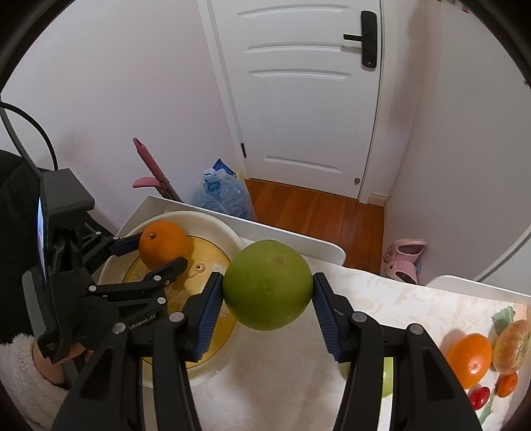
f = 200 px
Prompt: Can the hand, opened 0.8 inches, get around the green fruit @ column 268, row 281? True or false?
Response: False.

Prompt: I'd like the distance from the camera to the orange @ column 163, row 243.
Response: 7 inches.

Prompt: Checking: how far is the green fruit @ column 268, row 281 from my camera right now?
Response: 4 inches.

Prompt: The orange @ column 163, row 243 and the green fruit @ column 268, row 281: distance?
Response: 6 inches.

